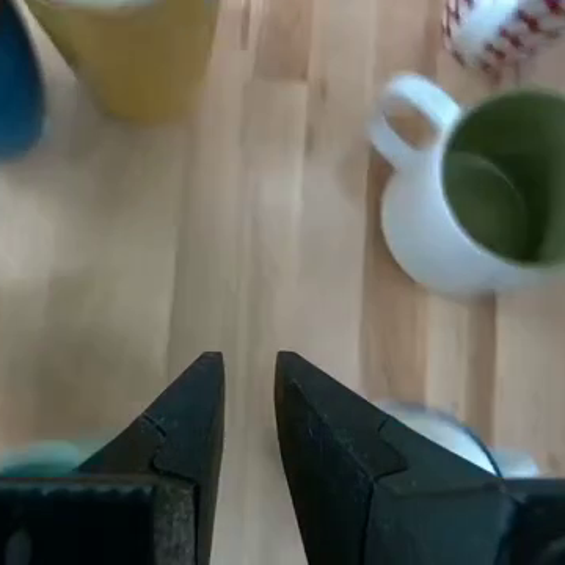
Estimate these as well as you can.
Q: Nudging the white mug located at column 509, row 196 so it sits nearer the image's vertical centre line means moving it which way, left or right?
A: left
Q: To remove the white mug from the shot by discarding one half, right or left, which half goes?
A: right
